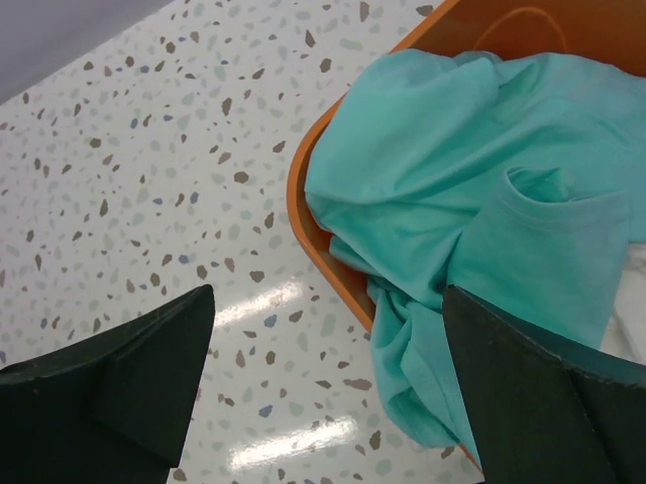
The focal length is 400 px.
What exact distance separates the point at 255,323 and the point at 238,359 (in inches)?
1.90

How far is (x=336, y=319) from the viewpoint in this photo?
446mm

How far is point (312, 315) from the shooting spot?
0.454 metres

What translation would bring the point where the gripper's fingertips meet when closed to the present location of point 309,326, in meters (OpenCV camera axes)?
(-0.023, 0.071, 0.305)

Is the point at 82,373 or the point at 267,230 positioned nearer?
the point at 82,373

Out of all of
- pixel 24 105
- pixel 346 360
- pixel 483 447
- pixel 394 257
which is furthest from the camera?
pixel 24 105

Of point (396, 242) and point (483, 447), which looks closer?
point (483, 447)

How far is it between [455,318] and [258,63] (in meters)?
0.483

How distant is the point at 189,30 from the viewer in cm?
55.2

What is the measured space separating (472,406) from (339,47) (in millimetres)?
471

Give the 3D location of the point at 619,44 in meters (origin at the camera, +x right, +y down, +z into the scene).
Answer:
(0.217, -0.154, 0.296)

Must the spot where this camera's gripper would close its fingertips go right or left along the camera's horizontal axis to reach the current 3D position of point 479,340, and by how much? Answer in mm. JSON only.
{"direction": "right", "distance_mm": 44}

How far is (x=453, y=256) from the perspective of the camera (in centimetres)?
26.3

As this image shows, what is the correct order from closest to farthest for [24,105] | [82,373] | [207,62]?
[82,373] → [207,62] → [24,105]

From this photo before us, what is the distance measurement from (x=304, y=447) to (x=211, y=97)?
45.2 cm

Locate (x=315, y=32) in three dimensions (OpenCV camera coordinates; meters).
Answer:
(-0.020, -0.272, 0.497)

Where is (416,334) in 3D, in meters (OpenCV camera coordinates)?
(0.049, 0.050, 0.229)

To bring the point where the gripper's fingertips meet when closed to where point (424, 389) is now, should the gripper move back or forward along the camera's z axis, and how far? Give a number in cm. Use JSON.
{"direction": "forward", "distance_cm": 6.5}

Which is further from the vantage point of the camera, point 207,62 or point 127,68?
point 127,68

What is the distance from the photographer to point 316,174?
27.4cm

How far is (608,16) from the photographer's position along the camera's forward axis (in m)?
0.285

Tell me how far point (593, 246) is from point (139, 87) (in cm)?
59.1

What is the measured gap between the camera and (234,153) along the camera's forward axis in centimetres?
50.8

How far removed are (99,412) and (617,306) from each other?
0.288 m

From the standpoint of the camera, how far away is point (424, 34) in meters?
0.281

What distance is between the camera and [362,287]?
0.295 m

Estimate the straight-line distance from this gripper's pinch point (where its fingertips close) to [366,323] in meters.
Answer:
0.125
